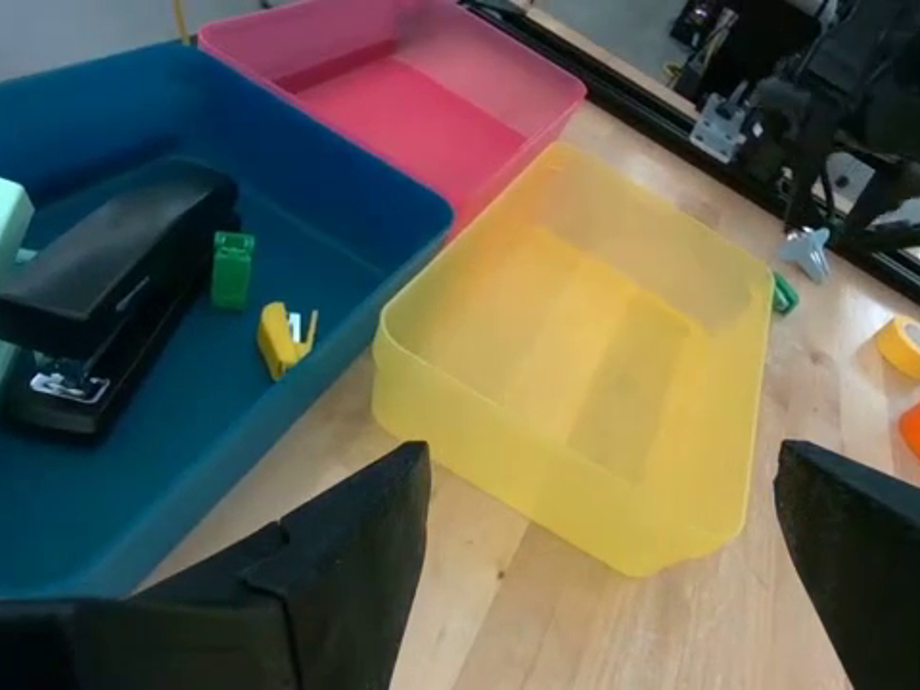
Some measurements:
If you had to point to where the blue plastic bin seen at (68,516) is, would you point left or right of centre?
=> Left.
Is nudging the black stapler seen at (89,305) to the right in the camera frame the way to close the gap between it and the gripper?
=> Yes.
